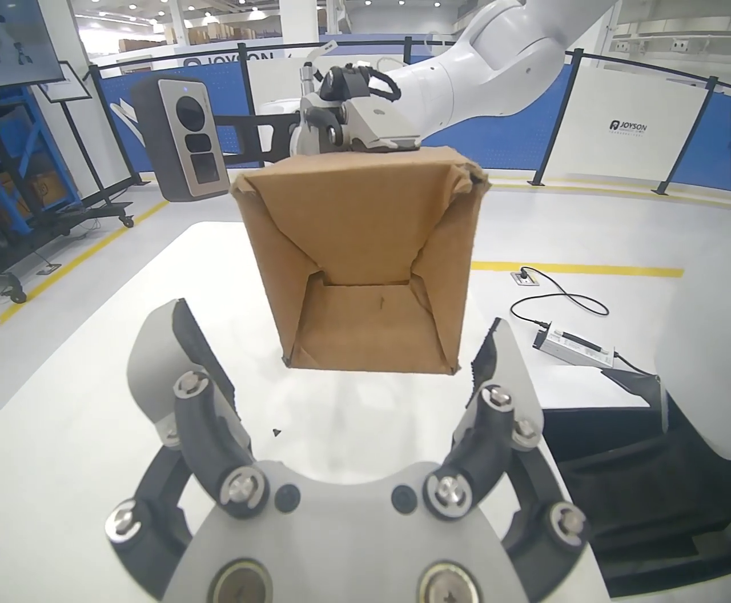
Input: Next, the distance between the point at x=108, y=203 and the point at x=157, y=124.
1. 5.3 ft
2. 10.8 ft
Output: 2. 10.8 ft
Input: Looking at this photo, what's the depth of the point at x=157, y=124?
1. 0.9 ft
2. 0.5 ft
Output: 2. 0.5 ft
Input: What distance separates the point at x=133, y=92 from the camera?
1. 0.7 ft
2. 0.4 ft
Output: 2. 0.4 ft
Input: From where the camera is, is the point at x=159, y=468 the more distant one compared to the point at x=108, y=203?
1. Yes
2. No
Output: 2. No
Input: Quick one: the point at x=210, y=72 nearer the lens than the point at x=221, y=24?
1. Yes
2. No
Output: 1. Yes
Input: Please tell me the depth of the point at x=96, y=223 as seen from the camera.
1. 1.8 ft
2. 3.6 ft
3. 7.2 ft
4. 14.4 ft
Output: 3. 7.2 ft
